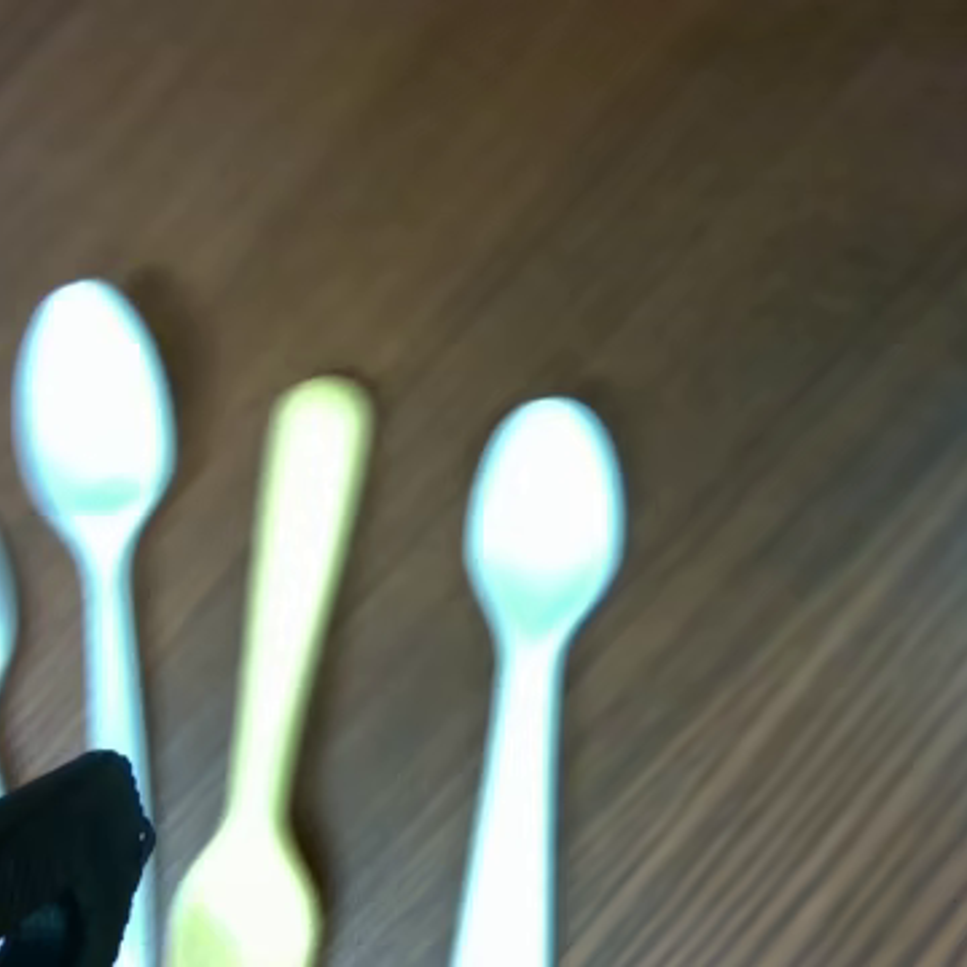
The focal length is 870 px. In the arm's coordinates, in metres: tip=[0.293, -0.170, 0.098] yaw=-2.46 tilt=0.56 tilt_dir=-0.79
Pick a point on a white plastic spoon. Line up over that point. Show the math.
White plastic spoon: pixel (543, 549)
Going straight down, the gripper lands at: (592, 689)
Offset right in the picture ≈ -0.011 m
Offset up in the picture ≈ 0.032 m
Picture right, in the arm's axes = (cos(yaw), sin(yaw)) = (cos(-2.46), sin(-2.46)) = (-0.777, -0.630)
Picture up, in the arm's axes = (-sin(yaw), cos(yaw)) = (0.630, -0.777)
Move = offset right * picture right + offset up * picture up = -0.011 * (-0.777, -0.630) + 0.032 * (0.630, -0.777) = (0.029, -0.018) m
Target = tip + move = (0.293, -0.170) + (0.029, -0.018) = (0.322, -0.188) m
Distance to move = sqrt(0.029^2 + (-0.018)^2) = 0.034 m
Already lined up (within 0.02 m)? 0.034 >= 0.02, so no
